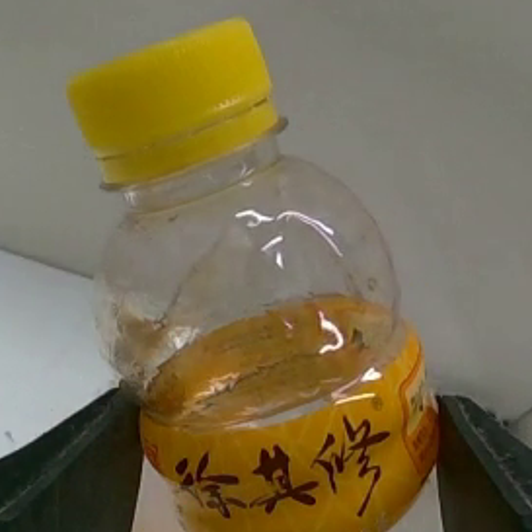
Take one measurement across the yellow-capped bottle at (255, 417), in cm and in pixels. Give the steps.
Physical size ≈ 5.0 cm
Edge pixels: (146, 454), (422, 361)
Apparent size = sqrt((422 - 146)^2 + (454 - 361)^2) = 291 px
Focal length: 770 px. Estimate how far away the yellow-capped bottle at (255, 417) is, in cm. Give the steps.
Distance = focal length * physical size / apparent size = 770 * 5.0 / 291 = 13.2 cm
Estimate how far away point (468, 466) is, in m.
0.116
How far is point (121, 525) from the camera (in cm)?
13.2
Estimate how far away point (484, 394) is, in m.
0.895
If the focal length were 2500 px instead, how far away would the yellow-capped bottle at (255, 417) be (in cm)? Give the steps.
Distance = focal length * physical size / apparent size = 2500 * 5.0 / 291 = 43.0 cm
